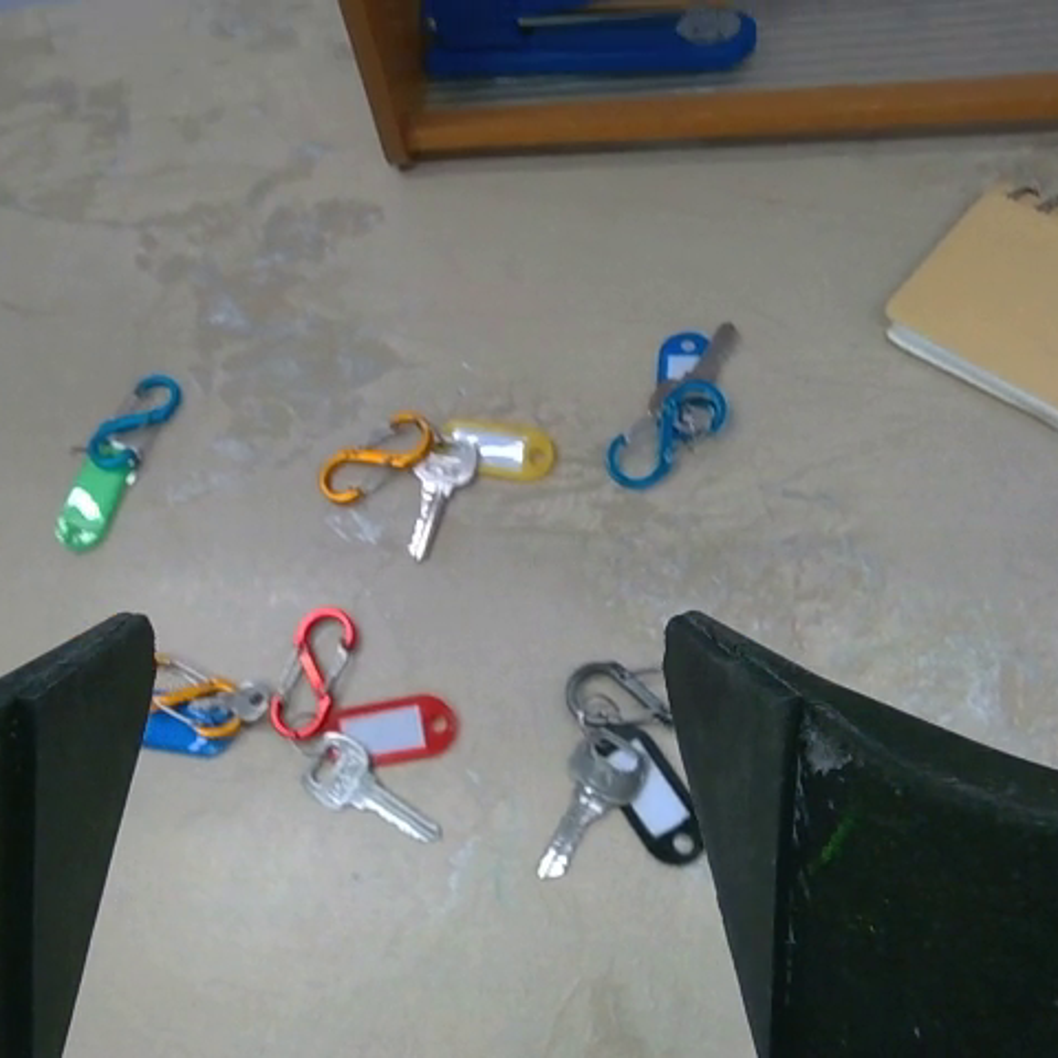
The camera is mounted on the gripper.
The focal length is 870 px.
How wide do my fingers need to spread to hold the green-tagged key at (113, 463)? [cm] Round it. roughly 3 cm
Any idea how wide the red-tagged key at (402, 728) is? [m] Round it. roughly 0.02 m
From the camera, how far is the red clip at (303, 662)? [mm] roughly 327 mm
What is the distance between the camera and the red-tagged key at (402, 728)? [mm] roughly 311 mm
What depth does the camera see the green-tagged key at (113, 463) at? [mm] roughly 377 mm
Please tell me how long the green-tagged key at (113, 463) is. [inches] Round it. roughly 3 in
